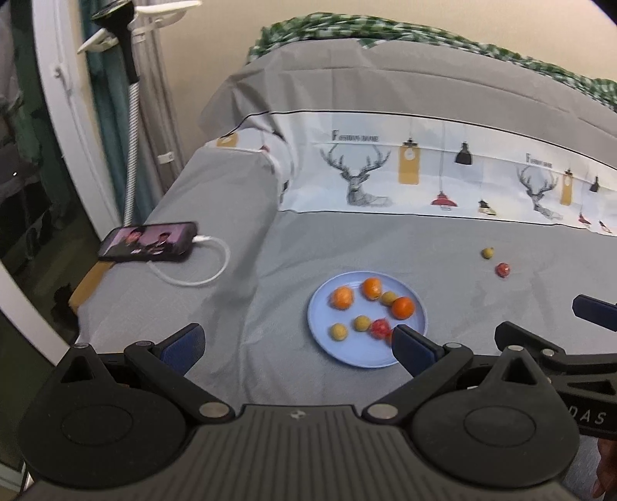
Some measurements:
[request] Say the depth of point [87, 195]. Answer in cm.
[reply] about 87.7 centimeters
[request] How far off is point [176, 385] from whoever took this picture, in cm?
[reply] about 6.8 centimeters
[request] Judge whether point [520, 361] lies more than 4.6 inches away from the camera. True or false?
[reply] false
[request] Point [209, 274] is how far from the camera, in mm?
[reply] about 366 millimeters
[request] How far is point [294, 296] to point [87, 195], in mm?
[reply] about 949 millimeters
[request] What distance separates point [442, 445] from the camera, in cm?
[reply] about 4.5 centimeters
